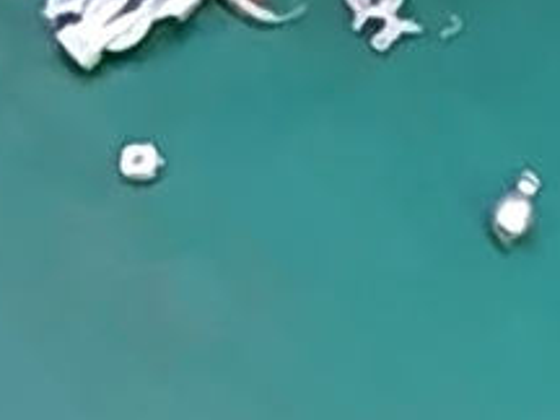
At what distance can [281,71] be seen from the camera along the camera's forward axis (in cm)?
33.0

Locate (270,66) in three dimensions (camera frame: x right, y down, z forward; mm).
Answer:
(-2, -29, 331)

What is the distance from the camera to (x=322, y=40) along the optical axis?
0.336 metres

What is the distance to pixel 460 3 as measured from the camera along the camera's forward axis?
1.124 feet

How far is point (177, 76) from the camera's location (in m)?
0.328

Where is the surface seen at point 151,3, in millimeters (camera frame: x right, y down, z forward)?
(-26, -42, 333)

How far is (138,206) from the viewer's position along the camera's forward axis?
0.312 metres

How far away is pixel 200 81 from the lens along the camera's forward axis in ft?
1.073

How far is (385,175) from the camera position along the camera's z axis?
12.44 inches

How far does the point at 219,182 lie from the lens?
1.033ft

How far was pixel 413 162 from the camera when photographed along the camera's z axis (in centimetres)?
31.8

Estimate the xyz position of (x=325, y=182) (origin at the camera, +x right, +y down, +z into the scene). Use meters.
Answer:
(0.009, -0.005, 0.315)
